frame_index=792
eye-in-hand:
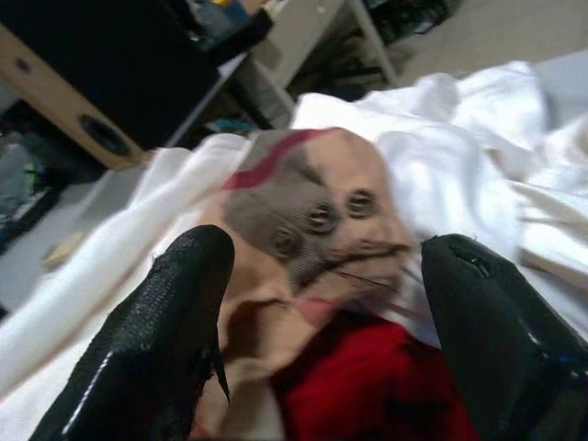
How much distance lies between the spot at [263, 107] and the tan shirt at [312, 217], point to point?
89.7 centimeters

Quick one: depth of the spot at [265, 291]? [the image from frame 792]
12.3 centimeters

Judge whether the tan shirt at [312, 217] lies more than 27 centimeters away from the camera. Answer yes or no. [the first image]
no

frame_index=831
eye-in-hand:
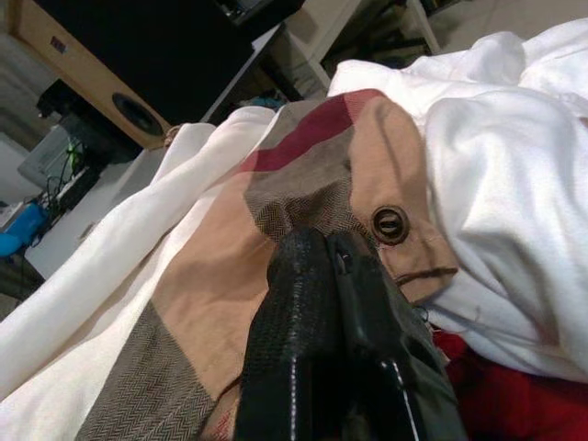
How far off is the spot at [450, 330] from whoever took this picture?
12.2 centimeters

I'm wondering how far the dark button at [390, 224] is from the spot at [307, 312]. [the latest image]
4.7 centimeters

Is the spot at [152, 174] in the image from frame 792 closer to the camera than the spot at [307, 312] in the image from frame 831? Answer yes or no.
no

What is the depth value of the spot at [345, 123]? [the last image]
13.7 centimeters

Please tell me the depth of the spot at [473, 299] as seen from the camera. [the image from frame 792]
7.4 centimeters

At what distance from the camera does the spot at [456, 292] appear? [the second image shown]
11.0 centimeters

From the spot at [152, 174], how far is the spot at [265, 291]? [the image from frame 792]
17.3 centimeters

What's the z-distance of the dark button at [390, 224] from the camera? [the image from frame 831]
10.1 centimeters

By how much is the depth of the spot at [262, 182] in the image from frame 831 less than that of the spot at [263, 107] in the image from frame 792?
82.7 centimeters

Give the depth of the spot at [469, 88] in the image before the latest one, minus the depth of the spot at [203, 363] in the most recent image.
17.2 centimeters

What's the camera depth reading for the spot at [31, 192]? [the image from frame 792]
108.7 centimeters

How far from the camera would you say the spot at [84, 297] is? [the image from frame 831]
15.5 centimeters

